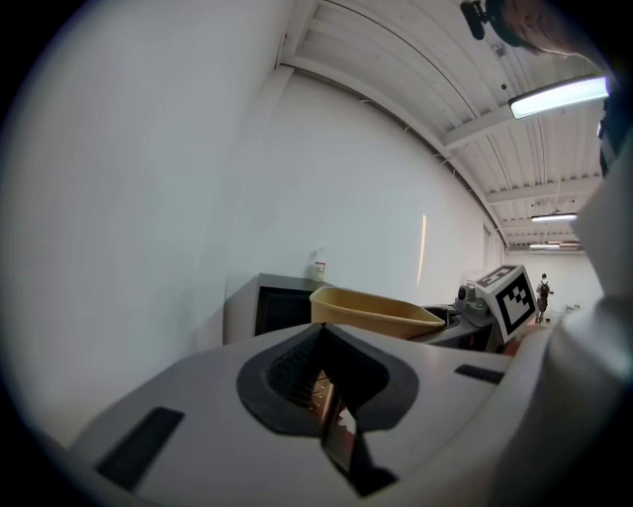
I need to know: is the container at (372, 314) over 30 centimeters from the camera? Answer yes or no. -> no
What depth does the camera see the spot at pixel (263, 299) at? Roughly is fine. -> ~46 centimeters
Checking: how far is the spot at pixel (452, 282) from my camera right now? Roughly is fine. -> ~154 centimeters
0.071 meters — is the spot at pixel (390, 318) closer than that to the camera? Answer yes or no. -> no
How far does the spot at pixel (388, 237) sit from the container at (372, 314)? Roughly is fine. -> ~112 centimeters
